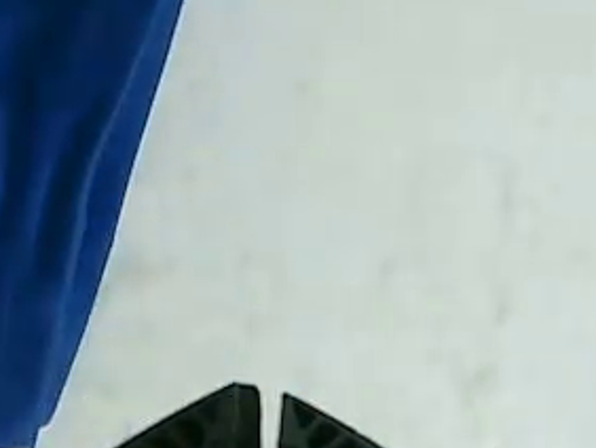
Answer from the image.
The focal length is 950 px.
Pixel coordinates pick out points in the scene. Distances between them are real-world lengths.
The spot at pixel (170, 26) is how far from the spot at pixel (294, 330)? about 81 mm
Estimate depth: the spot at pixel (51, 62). about 224 mm
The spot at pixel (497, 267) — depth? about 244 mm
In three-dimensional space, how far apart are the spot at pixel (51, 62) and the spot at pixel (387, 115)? about 82 mm
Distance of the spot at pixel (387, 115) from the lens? about 240 mm
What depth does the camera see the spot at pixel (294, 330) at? about 245 mm
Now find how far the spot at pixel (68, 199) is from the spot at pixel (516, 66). about 114 mm
